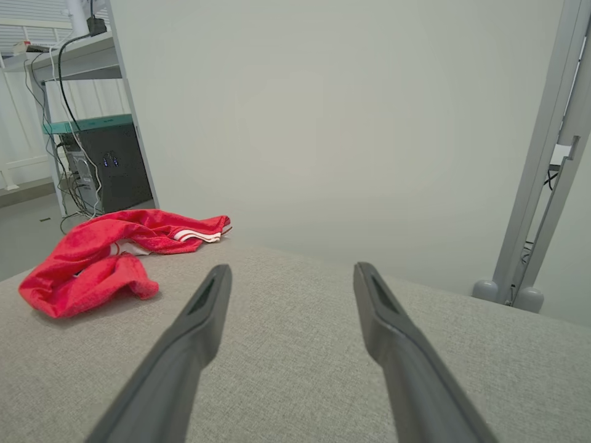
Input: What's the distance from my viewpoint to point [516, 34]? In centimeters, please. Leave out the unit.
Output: 42.1
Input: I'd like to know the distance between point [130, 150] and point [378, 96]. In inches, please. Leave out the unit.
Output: 57.0
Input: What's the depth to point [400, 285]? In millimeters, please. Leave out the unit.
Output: 356
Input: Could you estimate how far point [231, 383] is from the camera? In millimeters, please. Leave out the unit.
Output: 218
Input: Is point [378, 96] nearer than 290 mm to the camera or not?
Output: nope
